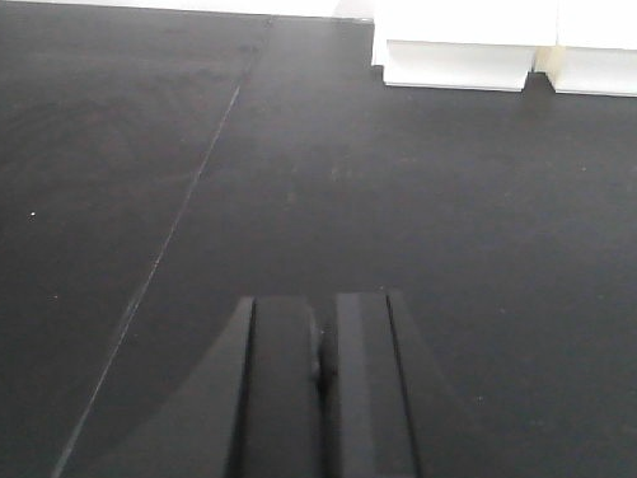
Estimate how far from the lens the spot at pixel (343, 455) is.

77 mm

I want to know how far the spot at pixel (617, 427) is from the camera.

290 mm

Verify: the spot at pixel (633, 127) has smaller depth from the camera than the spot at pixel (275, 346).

no

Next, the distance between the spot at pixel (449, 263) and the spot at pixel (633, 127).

259 mm

